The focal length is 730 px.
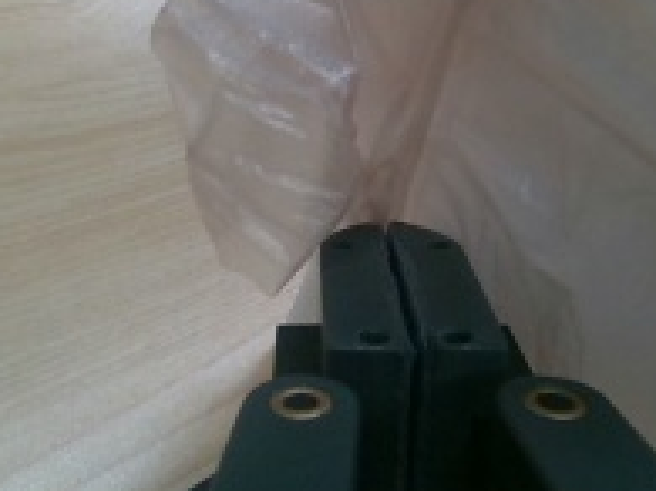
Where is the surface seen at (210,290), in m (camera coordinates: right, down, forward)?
(-0.033, 0.013, 0.201)

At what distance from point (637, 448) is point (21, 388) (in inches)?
5.76

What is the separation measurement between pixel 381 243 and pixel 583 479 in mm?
64

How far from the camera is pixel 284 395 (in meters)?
0.076

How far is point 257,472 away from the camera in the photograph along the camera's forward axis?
0.064 meters

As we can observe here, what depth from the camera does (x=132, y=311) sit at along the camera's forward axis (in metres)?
0.192

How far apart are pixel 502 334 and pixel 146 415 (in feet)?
0.390

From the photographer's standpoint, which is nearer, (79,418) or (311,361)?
(311,361)

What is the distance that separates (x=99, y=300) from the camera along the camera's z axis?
0.190 meters

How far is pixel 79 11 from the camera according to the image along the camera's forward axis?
0.243 meters

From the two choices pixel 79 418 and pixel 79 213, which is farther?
pixel 79 213

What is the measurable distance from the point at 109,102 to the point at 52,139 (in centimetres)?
2.3

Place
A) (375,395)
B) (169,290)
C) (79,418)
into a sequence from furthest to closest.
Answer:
(169,290)
(79,418)
(375,395)

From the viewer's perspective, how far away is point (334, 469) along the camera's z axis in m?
0.064

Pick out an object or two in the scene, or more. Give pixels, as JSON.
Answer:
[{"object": "bag", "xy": [270, 159]}]

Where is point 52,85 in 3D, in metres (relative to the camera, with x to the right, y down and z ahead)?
(-0.086, -0.049, 0.223)

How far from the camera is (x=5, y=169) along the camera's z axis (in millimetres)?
202

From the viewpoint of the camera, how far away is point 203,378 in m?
0.187
